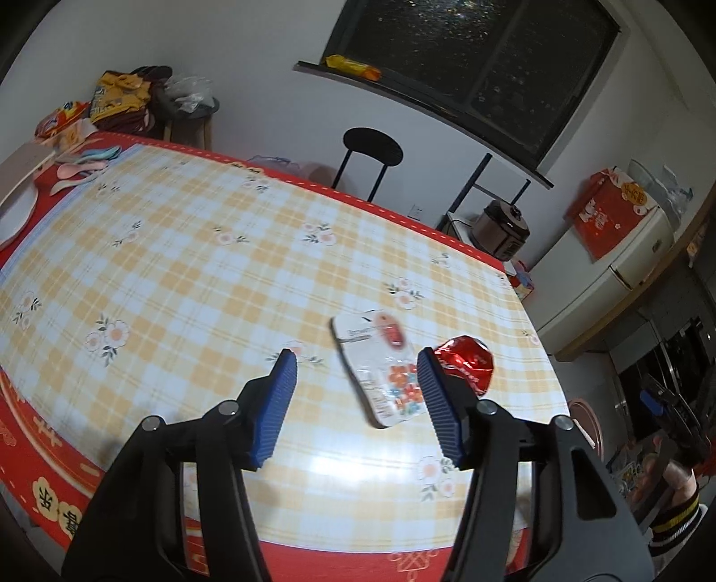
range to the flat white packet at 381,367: 13.8 in.
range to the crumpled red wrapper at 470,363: 13.8 in.
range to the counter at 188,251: 14.1 in.
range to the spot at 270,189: 20.8 in.
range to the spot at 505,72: 38.6 in.
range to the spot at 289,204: 20.3 in.
